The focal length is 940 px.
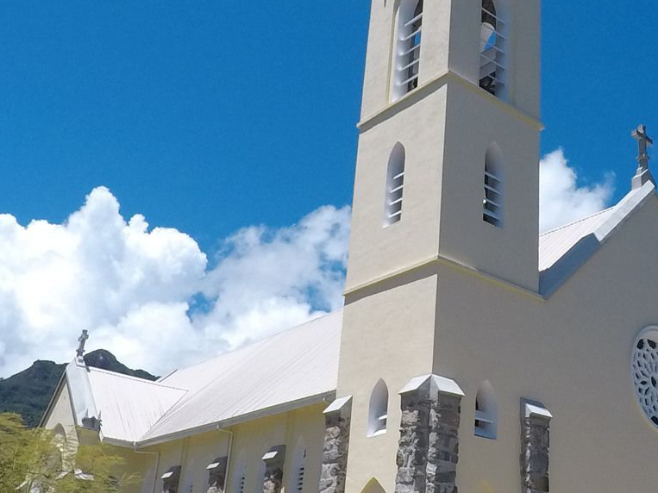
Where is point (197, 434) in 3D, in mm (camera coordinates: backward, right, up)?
(-30979, -4104, -6116)

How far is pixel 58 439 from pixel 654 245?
20082 mm

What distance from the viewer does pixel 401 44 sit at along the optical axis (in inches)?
982

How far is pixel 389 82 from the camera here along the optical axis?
81.1ft

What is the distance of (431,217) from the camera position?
21259mm

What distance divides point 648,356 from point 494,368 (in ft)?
21.1

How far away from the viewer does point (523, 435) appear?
800 inches

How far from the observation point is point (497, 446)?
65.4 ft

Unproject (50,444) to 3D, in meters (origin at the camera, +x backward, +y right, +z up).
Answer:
(-25.39, -7.06, -5.17)

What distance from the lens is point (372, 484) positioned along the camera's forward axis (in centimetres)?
1992

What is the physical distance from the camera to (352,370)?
71.5 feet

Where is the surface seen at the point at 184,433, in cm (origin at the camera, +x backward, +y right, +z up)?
(-3076, -450, -601)

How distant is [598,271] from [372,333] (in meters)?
6.65

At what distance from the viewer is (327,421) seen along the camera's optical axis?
21.1 m

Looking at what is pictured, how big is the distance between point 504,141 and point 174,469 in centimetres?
1636

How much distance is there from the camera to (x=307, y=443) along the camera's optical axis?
82.7 ft

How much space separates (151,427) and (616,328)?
1934cm
